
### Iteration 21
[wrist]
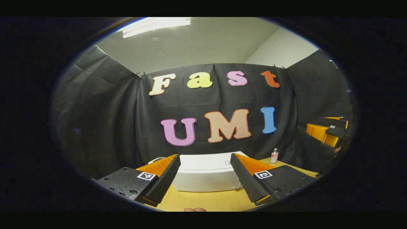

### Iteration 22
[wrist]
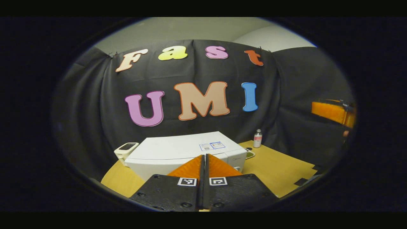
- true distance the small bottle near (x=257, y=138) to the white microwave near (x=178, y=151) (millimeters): 600
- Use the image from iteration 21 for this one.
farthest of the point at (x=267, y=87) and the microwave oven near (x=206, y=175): point at (x=267, y=87)
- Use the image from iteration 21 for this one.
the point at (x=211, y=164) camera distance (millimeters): 462
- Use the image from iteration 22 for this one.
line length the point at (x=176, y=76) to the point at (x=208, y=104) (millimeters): 321
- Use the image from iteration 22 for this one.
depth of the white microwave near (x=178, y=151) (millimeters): 327
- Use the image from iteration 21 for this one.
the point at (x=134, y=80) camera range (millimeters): 876
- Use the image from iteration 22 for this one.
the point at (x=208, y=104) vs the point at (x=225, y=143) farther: point at (x=208, y=104)
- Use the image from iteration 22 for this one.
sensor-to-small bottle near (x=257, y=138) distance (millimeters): 664
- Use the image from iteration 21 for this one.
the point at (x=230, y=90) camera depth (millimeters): 848
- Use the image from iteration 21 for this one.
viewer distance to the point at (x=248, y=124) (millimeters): 790
